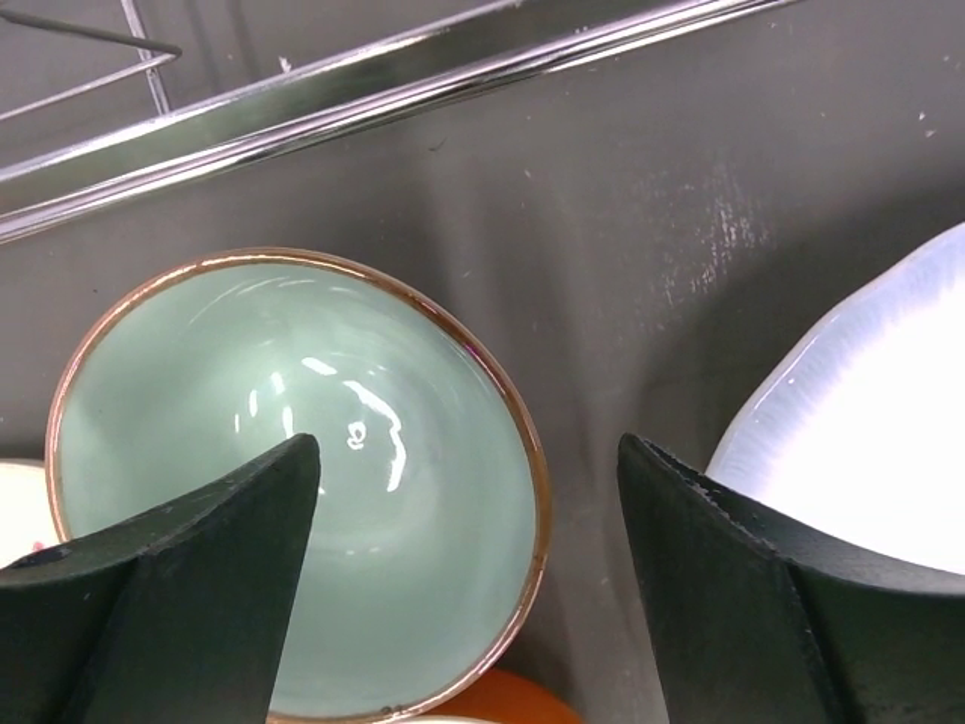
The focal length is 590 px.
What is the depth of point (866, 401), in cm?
15.1
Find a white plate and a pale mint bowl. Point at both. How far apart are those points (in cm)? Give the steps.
White plate: at (849, 438), depth ≈ 15.9 cm
Pale mint bowl: at (243, 350), depth ≈ 15.7 cm
Offset in the image plane ≈ 16.5 cm
Depth offset = 15.9 - 15.7 = 0.2 cm
Distance = √(offset in the image plane² + depth offset²) = √(16.5² + 0.2²) = 16.5 cm
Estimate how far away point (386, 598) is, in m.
0.16
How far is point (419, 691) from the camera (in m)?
0.15
